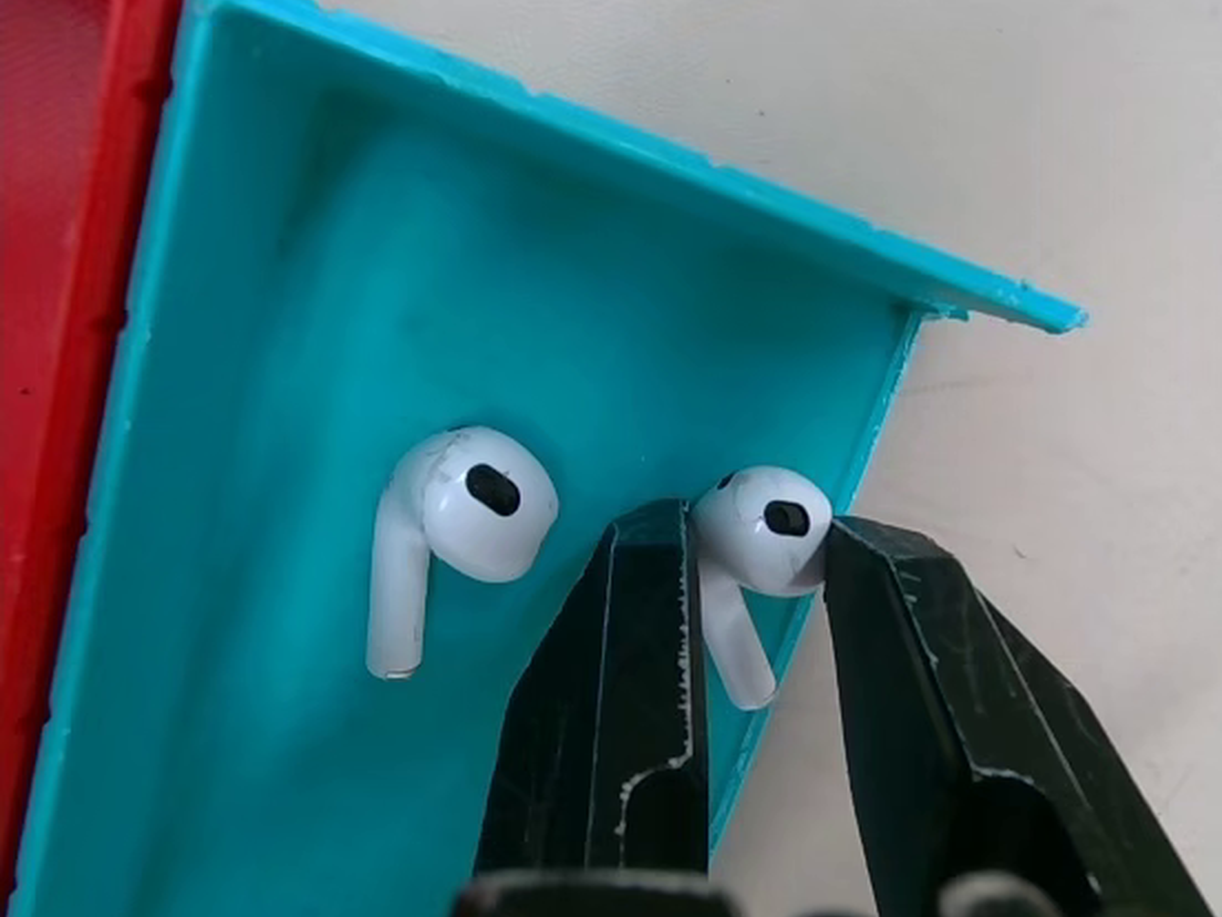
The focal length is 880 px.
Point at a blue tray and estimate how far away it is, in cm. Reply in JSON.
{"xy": [401, 244], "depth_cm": 9.2}
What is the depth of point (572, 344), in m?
0.099
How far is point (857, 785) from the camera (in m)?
0.083
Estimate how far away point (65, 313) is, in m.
0.062
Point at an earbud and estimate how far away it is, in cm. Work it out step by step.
Location: (470, 499)
Endpoints: (369, 598), (532, 455)
Apparent size = √((532 - 369)² + (598 - 455)²) = 217 px
Real size ≈ 2.5 cm
Distance = focal length × real size / apparent size = 880 × 2.5 / 217 = 10.1 cm
